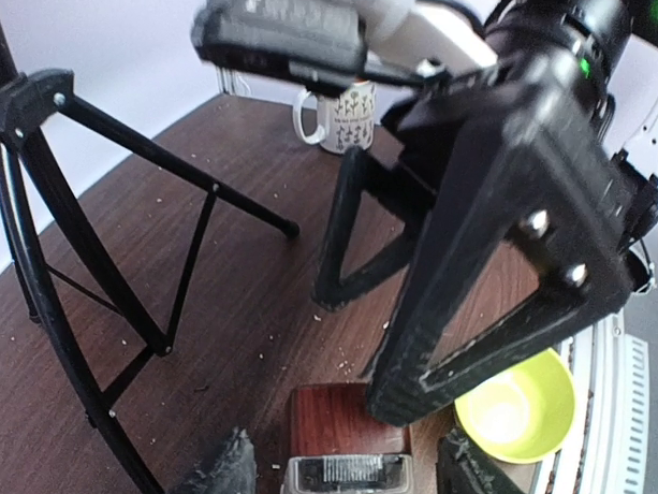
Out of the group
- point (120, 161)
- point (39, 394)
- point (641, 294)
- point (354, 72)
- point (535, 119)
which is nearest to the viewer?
point (535, 119)

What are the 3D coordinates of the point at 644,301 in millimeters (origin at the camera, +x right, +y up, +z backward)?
(413, -68, -345)

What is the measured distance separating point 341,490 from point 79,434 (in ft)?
1.042

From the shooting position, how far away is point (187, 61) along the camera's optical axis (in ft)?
2.098

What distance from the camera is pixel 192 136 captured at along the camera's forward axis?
1.962 feet

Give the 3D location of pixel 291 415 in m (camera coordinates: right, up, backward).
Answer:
(-0.012, -0.052, -0.105)

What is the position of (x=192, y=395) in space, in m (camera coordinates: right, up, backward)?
(-0.125, -0.134, -0.296)

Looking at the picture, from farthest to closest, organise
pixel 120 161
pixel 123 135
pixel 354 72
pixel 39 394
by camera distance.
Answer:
pixel 120 161
pixel 39 394
pixel 123 135
pixel 354 72

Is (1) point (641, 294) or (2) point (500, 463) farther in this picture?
(1) point (641, 294)

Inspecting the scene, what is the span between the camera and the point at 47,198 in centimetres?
16.3

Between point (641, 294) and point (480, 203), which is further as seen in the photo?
point (641, 294)

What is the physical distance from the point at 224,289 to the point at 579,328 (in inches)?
13.68

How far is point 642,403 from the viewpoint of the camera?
10.21 inches

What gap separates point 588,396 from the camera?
0.277 meters

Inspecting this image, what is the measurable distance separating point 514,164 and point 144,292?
0.402 metres

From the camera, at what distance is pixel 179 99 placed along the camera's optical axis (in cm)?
66.1

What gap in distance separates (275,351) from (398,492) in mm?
251

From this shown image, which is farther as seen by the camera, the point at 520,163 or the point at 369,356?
the point at 369,356

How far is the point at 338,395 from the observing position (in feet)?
0.352

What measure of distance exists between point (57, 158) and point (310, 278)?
46.0cm

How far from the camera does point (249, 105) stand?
67.4 centimetres

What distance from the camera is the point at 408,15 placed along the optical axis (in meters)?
0.092

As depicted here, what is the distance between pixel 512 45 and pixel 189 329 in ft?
1.157
